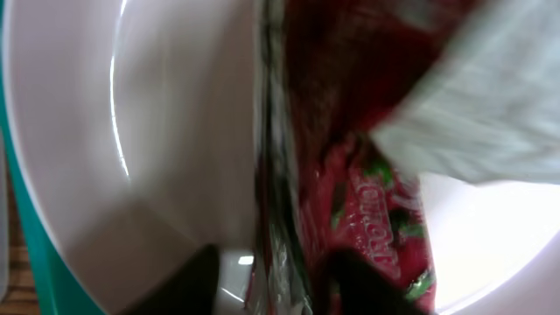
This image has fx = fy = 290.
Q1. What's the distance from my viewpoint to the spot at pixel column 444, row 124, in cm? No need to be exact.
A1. The camera is 9 centimetres from the spot at pixel column 444, row 124.

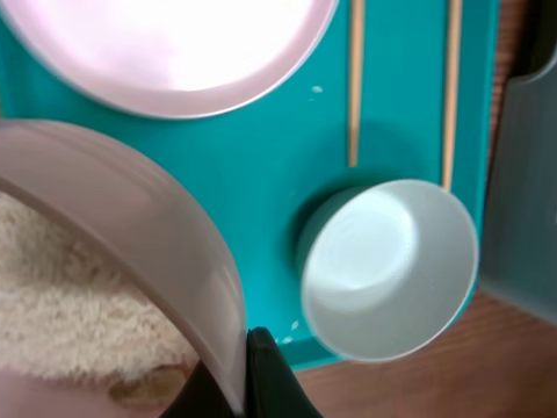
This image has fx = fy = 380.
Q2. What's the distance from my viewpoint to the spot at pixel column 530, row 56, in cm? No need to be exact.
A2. The camera is 29 centimetres from the spot at pixel column 530, row 56.

